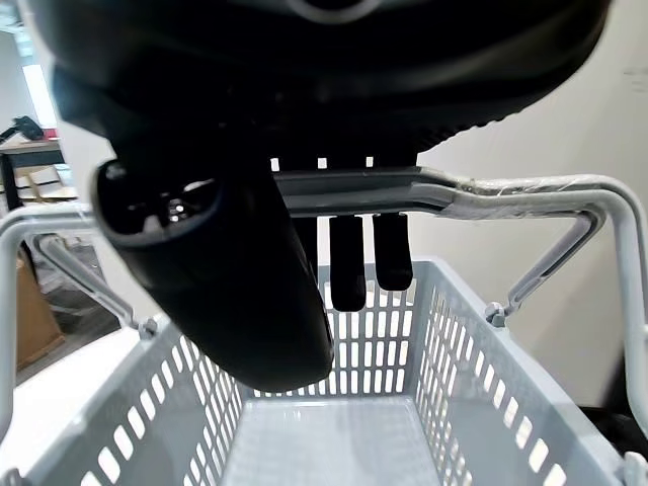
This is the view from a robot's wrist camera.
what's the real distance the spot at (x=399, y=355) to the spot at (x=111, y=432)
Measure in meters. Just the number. 0.300
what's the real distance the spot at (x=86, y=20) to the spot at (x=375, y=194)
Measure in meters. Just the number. 0.073
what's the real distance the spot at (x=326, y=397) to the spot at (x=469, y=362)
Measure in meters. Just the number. 0.223
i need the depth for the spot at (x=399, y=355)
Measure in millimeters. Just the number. 384
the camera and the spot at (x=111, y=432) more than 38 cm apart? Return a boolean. false
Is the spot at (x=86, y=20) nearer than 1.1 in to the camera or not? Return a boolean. false
